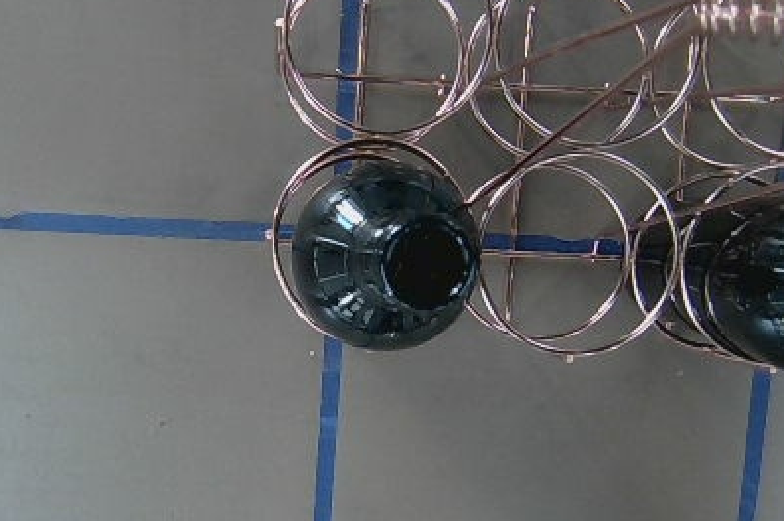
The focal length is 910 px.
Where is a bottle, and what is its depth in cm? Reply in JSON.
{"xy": [384, 251], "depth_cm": 24.6}
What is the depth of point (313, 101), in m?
0.460
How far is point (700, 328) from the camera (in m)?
0.389
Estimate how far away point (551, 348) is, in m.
0.460
